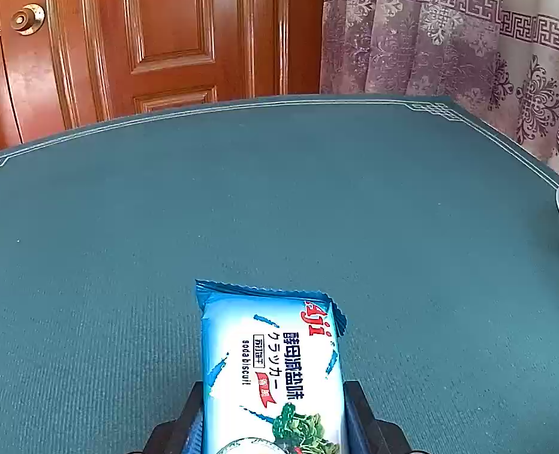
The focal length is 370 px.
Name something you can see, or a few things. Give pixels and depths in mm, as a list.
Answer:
- cracker pack (272, 401): 99 mm

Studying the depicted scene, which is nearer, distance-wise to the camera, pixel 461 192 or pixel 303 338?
pixel 303 338

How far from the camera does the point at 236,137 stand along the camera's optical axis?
1.237ft

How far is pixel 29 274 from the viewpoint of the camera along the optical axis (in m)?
0.211

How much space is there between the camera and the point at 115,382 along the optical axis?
0.495 feet

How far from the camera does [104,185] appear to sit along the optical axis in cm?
30.3

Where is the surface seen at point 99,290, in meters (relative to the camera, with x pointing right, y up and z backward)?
(-0.108, -0.034, -0.200)

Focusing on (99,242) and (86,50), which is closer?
(99,242)

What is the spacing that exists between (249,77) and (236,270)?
28.35 inches

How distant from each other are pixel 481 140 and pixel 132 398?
1.550 feet

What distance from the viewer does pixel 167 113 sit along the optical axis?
452 mm

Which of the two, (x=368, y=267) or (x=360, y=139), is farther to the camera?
(x=360, y=139)

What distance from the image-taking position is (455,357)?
16.5cm

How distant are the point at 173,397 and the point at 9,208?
0.884 feet

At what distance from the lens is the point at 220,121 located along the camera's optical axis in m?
0.416

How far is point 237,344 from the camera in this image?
113 millimetres

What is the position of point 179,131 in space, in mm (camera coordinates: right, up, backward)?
(-110, 110, -395)

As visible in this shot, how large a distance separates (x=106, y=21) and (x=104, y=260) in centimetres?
68.8
